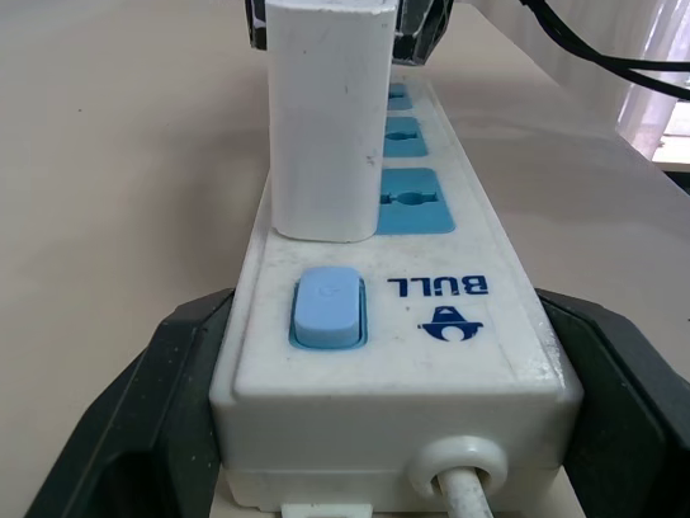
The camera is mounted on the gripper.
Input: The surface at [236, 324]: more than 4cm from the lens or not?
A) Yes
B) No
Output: A) Yes
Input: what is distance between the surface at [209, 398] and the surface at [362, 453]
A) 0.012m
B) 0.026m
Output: B) 0.026m
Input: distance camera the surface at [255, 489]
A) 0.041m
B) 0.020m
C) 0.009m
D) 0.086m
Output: D) 0.086m
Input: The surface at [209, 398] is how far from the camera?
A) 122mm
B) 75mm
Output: B) 75mm
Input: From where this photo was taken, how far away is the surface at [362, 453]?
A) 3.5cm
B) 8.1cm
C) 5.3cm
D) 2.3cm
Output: B) 8.1cm
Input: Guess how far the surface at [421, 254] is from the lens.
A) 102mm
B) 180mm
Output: A) 102mm
